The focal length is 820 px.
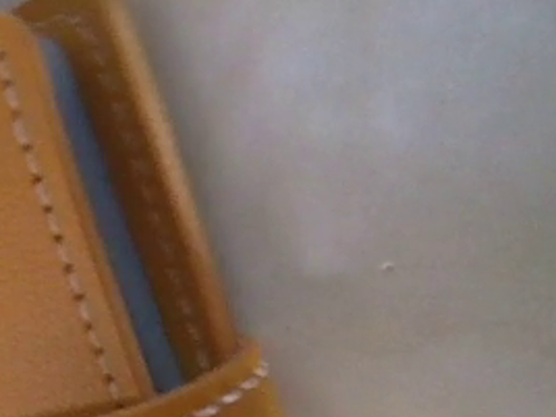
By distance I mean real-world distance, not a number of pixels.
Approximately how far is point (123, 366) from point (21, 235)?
1.7 cm

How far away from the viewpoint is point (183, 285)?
84mm

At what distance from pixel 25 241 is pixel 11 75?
0.63 inches

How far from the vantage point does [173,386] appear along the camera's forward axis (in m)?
0.085

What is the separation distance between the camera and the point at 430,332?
81mm

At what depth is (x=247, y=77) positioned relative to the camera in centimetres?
8.4

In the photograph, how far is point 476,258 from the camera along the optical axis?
0.077 meters

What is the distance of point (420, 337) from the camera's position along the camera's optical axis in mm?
81

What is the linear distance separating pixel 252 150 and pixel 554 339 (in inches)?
1.35

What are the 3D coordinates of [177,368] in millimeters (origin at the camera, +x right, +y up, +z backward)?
(-11, -17, -86)

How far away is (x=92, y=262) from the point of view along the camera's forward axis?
0.079 m

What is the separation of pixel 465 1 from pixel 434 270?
0.024 meters

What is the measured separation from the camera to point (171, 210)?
0.273ft

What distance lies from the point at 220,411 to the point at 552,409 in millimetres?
32

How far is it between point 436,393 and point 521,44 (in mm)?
33

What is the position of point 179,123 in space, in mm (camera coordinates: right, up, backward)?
(-11, 9, -89)

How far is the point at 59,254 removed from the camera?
0.261 ft

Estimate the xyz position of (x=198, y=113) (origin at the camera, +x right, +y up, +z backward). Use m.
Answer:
(-0.008, 0.010, -0.087)
